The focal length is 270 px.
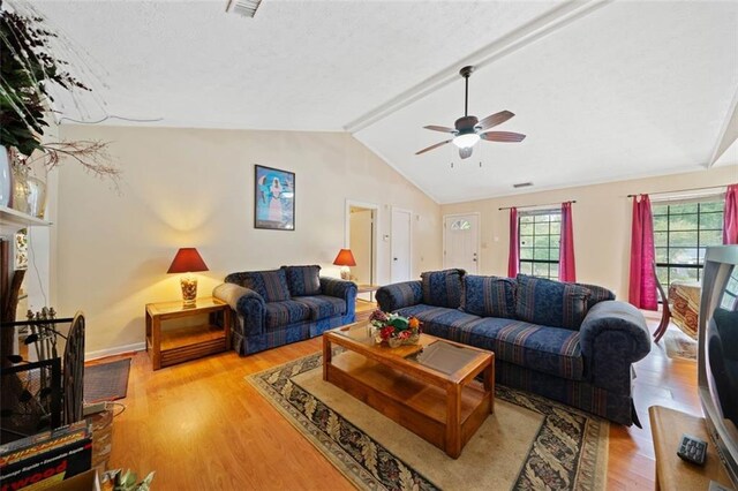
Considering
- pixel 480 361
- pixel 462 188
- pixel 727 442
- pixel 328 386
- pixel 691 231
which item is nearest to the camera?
pixel 727 442

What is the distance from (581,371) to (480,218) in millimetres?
4656

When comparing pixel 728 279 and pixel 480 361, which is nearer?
pixel 728 279

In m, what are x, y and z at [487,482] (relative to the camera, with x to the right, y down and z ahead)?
(0.58, 1.16, 1.32)

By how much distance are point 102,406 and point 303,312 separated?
1764 mm

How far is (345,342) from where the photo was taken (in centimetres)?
208

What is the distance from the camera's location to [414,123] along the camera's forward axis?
4.08 meters

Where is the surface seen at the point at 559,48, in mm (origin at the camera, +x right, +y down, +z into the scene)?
(1762, -1815, 2500)

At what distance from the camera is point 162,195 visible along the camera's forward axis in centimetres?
301

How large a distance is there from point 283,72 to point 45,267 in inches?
104

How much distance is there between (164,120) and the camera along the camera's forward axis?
2.85 metres

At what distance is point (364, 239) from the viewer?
5.74 meters

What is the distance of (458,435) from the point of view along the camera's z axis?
1451 mm

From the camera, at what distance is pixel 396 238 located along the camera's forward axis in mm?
5797

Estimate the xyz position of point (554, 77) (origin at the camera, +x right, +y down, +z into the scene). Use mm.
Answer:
(1957, -1774, 2863)

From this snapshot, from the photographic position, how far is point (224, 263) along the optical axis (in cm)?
346

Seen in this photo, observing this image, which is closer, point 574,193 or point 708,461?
point 708,461

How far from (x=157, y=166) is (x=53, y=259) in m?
1.25

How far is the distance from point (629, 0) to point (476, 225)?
4.36 m

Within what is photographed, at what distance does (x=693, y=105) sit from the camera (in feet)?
9.43

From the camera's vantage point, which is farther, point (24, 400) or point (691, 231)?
point (691, 231)

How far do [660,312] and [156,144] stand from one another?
23.7 feet

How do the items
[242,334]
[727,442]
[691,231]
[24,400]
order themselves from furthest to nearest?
[691,231] > [242,334] > [24,400] > [727,442]
